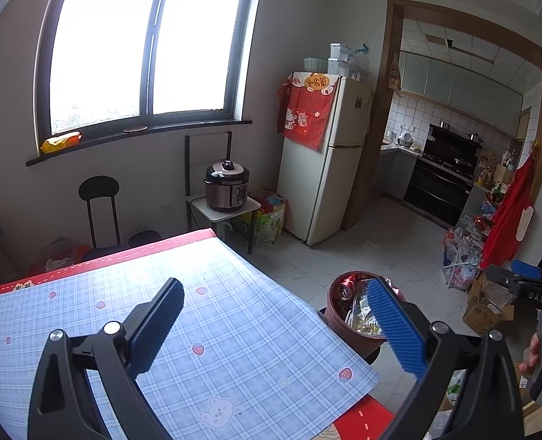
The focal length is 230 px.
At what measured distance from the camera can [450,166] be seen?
2.40 m

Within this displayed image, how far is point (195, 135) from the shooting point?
4.524 feet

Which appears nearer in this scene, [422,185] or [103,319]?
[103,319]

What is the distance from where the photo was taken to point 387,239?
7.127 feet

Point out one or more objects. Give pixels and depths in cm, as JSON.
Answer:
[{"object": "red can", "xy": [345, 289], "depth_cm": 61.6}, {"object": "blue plaid tablecloth", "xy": [220, 325], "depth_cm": 44.4}]

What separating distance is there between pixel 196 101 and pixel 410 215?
9.472ft

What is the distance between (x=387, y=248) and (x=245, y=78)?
6.412 ft

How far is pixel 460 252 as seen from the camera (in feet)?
5.28

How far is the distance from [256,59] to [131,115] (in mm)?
957

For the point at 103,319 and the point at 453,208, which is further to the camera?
the point at 453,208

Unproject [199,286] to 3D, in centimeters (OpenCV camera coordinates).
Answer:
(-17.5, 16.4, 52.8)

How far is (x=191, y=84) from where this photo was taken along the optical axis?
131.7cm

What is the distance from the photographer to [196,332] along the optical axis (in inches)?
16.57

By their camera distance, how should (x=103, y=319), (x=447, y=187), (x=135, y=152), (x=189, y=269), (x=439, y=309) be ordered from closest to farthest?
(x=103, y=319), (x=189, y=269), (x=135, y=152), (x=439, y=309), (x=447, y=187)

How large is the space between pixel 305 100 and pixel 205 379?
1680mm

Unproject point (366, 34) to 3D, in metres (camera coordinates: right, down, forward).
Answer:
(0.804, -1.572, 1.340)

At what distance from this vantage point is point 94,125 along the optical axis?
953 mm

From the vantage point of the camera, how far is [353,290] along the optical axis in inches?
23.71
